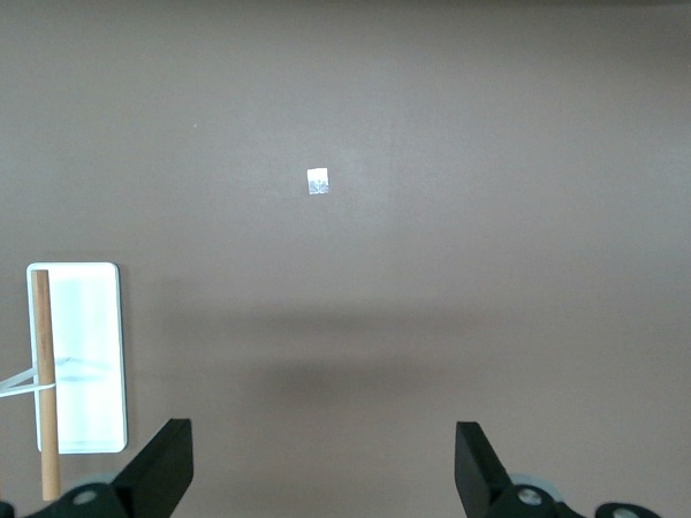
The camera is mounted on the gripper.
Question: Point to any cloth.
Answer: I can't find the cloth in this picture.

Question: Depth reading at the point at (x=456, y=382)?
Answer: 57.4 centimetres

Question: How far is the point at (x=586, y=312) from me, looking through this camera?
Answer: 57.1 centimetres

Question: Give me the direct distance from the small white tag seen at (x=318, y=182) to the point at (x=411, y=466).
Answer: 38.8 centimetres

